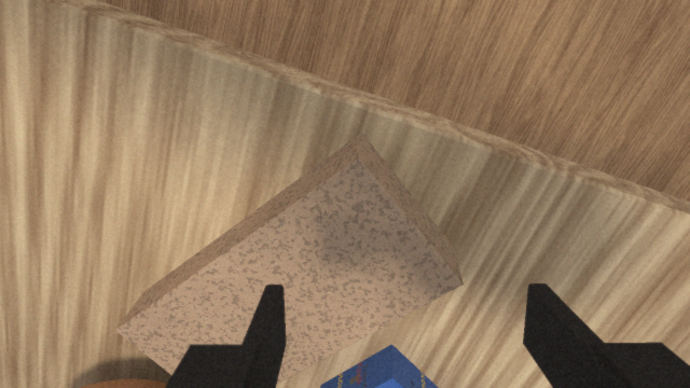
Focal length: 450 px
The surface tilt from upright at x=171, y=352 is 90°.
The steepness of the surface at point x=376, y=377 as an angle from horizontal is 90°.
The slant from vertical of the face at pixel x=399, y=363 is 0°.
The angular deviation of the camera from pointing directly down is 27°.
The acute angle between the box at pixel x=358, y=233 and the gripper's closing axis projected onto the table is 38°.
